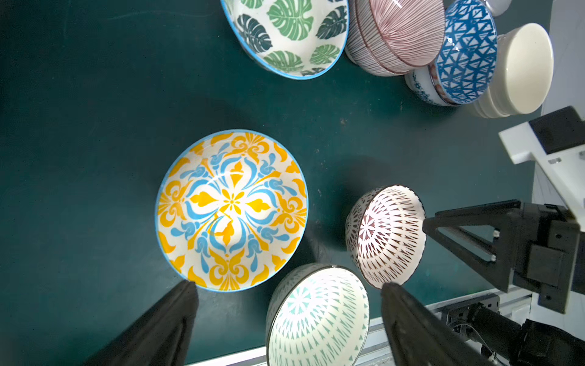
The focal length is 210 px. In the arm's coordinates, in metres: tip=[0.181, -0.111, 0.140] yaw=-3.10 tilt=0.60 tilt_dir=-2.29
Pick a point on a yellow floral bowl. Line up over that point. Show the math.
Yellow floral bowl: at (232, 210)
Where the gripper would land: (238, 226)
Gap right in the image ≈ -0.004 m
Gap up in the image ≈ 0.015 m
Image right, in the arm's axes = (cos(yaw), sin(yaw)) = (cos(-3.10), sin(-3.10)) = (-0.999, -0.042)
Image up, in the arm's axes = (-sin(yaw), cos(yaw)) = (0.042, -0.999)
Move = gap right * image right + gap up * image up = -0.004 * (-0.999, -0.042) + 0.015 * (0.042, -0.999) = (0.005, -0.015) m
New position = tip + move = (0.181, -0.111) + (0.005, -0.015) = (0.186, -0.126) m
Distance to move = sqrt(0.005^2 + (-0.015)^2) = 0.016 m
Lined up to begin with (within 0.02 m)? 0.016 < 0.02, so yes
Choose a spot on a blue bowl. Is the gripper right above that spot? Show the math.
Blue bowl: at (466, 59)
Where the gripper would land: (238, 226)
Gap right in the image ≈ 0.319 m
Gap up in the image ≈ 0.198 m
Image right, in the arm's axes = (cos(yaw), sin(yaw)) = (cos(-3.10), sin(-3.10)) = (-0.999, -0.042)
Image up, in the arm's axes = (-sin(yaw), cos(yaw)) = (0.042, -0.999)
Move = gap right * image right + gap up * image up = 0.319 * (-0.999, -0.042) + 0.198 * (0.042, -0.999) = (-0.310, -0.211) m
New position = tip + move = (0.181, -0.111) + (-0.310, -0.211) = (-0.129, -0.322) m
Distance to move = sqrt((-0.310)^2 + (-0.211)^2) = 0.375 m
Lined up (within 0.02 m)? 0.375 >= 0.02, so no
